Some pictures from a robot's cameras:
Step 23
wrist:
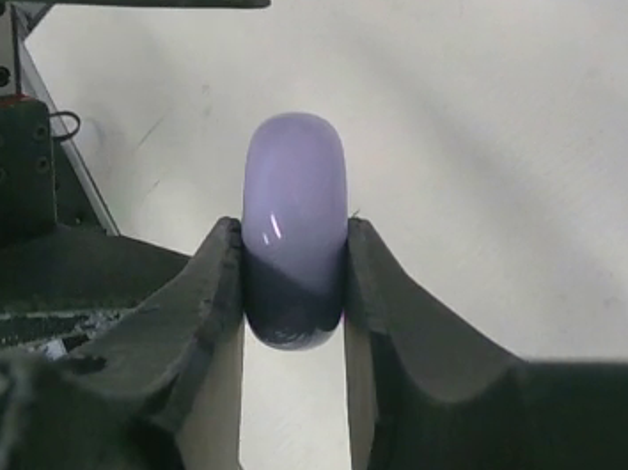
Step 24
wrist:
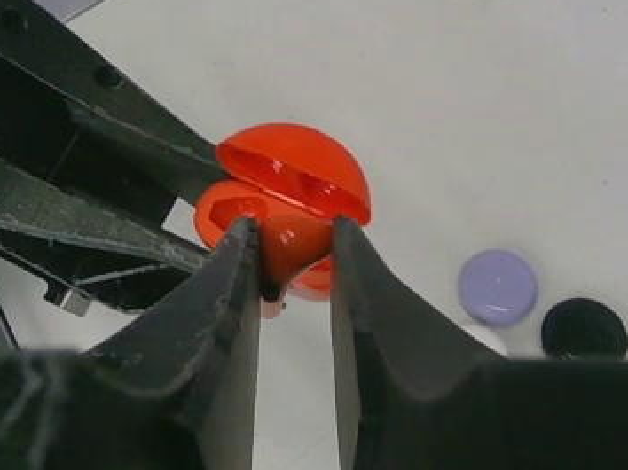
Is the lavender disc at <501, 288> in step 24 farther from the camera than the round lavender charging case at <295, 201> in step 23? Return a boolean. true
